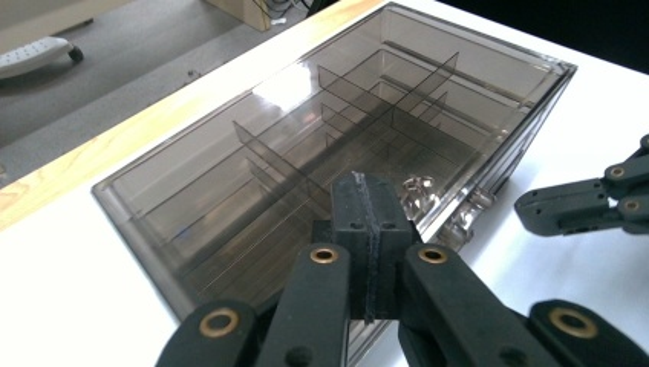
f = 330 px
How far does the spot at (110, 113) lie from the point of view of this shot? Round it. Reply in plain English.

Relative to the camera, the spot at (110, 113) sits at a depth of 127cm.

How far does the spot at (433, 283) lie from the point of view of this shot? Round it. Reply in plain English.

Relative to the camera, the spot at (433, 283) sits at a depth of 6cm.

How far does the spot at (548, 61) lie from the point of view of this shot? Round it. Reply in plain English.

Relative to the camera, the spot at (548, 61) sits at a depth of 19cm.

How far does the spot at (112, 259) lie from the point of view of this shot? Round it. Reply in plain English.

Relative to the camera, the spot at (112, 259) sits at a depth of 25cm.

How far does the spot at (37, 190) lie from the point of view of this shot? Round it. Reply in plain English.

Relative to the camera, the spot at (37, 190) sits at a depth of 31cm.

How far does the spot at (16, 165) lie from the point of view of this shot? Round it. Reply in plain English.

Relative to the camera, the spot at (16, 165) sits at a depth of 114cm.

